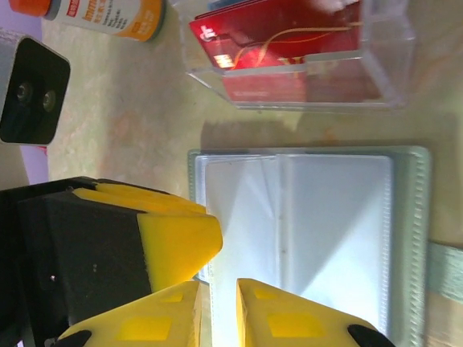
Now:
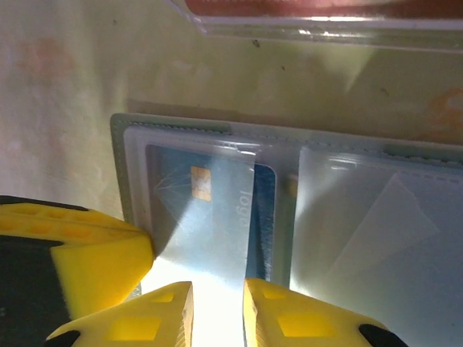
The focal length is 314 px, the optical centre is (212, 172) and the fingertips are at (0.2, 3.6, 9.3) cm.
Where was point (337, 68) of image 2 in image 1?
[291, 121]
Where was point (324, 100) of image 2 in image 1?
[286, 135]
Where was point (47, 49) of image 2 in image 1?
[153, 118]
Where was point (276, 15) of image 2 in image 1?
[264, 101]
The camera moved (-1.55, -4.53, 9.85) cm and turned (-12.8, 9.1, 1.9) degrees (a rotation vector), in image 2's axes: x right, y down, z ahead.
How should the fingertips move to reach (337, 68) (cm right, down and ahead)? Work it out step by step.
Same point in image 1: (291, 121)
Lens distortion: small
Corrected for the turn = (291, 121) rotated by (12.8, -9.1, -1.9) degrees = (240, 45)
Shift in x = 240 - 337 = -97 px
Pixels from centre = 240 - 212 = 28 px
Depth = (focal length * move right - pixels from centre * move ahead) / shift = (314 * (-1.55) - 28 * 9.85) / (-97) = (-486.7 - 275.8) / (-97) = -762.5 / (-97) = 7.9 cm
Right of the camera = (x - centre x) * depth / focal length = (337 - 212) * 7.9 / 314 = 3.1 cm
Down from the camera = (y - centre y) * depth / focal length = (68 - 172) * 7.9 / 314 = -2.6 cm
From the fingertips = (right, down, depth) - fingertips = (3.1, -2.6, 7.9) - (0.2, 3.6, 9.3) = (2.9, -6.2, -1.4) cm
Between the fingers? no
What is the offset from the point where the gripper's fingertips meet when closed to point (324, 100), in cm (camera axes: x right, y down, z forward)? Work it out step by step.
Same point in image 1: (286, 135)
Lens distortion: small
Corrected for the turn = (286, 135) rotated by (12.8, -9.1, -1.9) degrees = (235, 61)
Shift in x = 235 - 324 = -89 px
Pixels from centre = 235 - 212 = 23 px
Depth = (focal length * move right - pixels from centre * move ahead) / shift = (314 * (-1.55) - 23 * 9.85) / (-89) = (-486.7 - 226.55) / (-89) = -713.25 / (-89) = 8.0 cm
Right of the camera = (x - centre x) * depth / focal length = (324 - 212) * 8.0 / 314 = 2.9 cm
Down from the camera = (y - centre y) * depth / focal length = (100 - 172) * 8.0 / 314 = -1.8 cm
From the fingertips = (right, down, depth) - fingertips = (2.9, -1.8, 8.0) - (0.2, 3.6, 9.3) = (2.7, -5.4, -1.3) cm
Between the fingers? no
